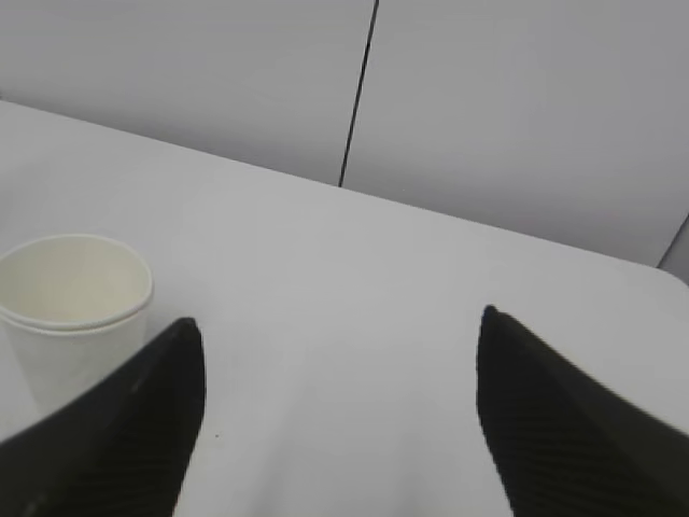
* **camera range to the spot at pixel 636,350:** 44.6cm.
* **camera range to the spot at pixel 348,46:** 54.6cm.
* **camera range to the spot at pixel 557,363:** 9.5cm.
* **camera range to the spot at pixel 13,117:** 57.5cm.
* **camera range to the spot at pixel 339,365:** 37.1cm.
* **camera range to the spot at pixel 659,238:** 62.2cm.
